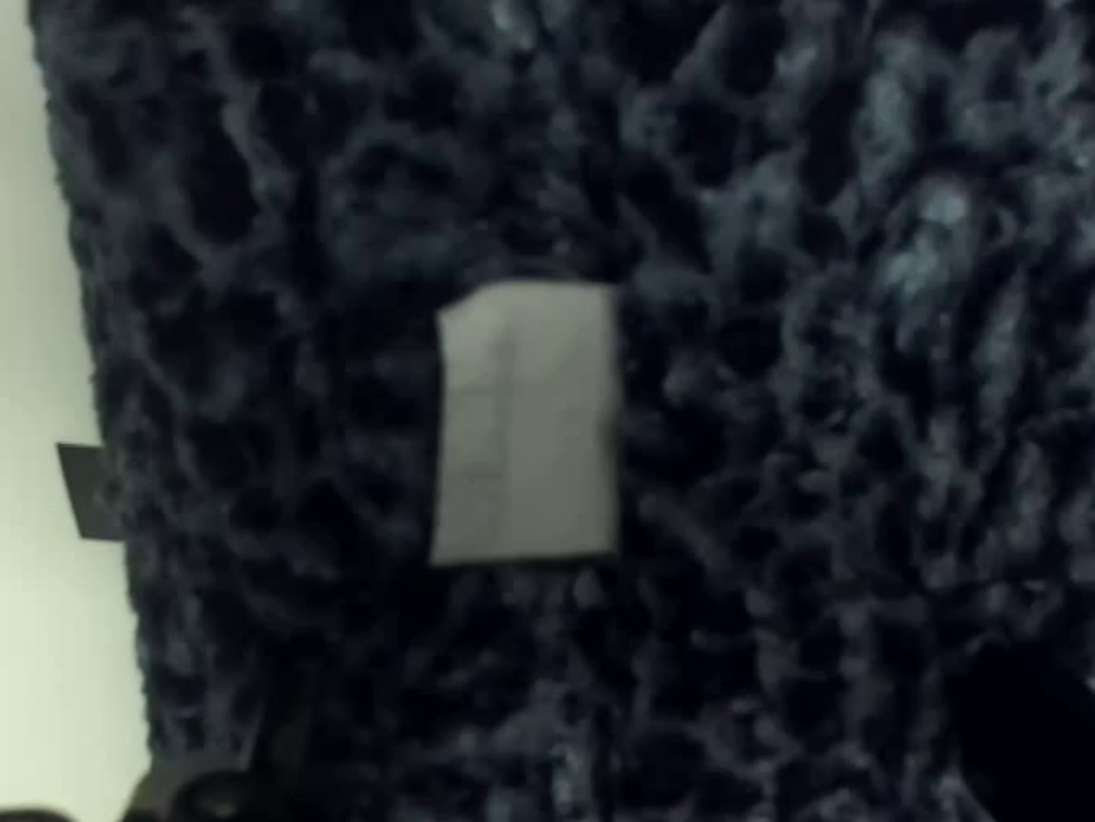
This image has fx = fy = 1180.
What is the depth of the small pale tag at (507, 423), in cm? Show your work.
Actual size ≈ 2.2 cm
Edges: (440, 422), (617, 426)
Size in pixels = √((617 − 440)² + (426 − 422)²) = 177 px
Depth = focal length × actual size ÷ size in pixels = 1180 × 2.2 ÷ 177 = 14.7 cm
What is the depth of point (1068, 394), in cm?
14.9
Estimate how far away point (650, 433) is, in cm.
14.2
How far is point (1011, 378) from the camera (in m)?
0.147
